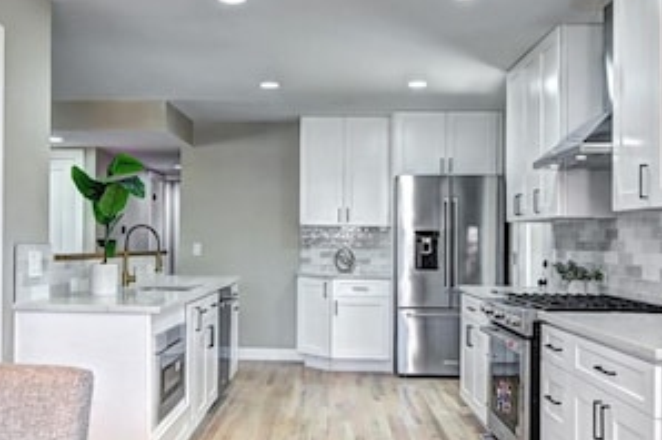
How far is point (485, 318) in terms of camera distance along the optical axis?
434 centimetres

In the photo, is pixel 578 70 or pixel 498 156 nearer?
pixel 578 70

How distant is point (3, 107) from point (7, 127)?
10cm

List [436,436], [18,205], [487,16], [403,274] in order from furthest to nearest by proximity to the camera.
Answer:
[403,274] > [436,436] > [487,16] > [18,205]

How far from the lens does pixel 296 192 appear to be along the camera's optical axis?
7.08 m

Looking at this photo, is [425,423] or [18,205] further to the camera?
[425,423]

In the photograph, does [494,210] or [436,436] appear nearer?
[436,436]

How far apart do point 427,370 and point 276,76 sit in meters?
2.81

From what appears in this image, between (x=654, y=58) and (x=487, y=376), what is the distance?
2061mm

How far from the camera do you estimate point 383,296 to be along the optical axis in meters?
6.44

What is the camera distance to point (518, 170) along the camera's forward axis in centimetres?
477

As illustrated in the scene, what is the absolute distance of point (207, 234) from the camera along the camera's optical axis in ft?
23.3

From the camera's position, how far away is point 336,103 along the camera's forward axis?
20.2 ft

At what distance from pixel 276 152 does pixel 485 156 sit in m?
2.04

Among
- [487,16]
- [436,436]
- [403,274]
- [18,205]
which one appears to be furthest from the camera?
[403,274]

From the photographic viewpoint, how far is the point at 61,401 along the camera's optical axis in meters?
1.35

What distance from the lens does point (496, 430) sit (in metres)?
3.91

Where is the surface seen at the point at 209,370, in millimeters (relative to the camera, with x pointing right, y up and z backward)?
(-788, -963, -4617)

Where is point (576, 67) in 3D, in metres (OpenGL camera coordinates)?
(1.30, 0.82, -3.92)

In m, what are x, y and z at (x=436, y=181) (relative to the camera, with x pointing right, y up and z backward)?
(0.90, 0.34, -6.29)

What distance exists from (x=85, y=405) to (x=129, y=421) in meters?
1.93

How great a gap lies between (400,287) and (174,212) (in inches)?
181

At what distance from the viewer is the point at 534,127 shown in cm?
445
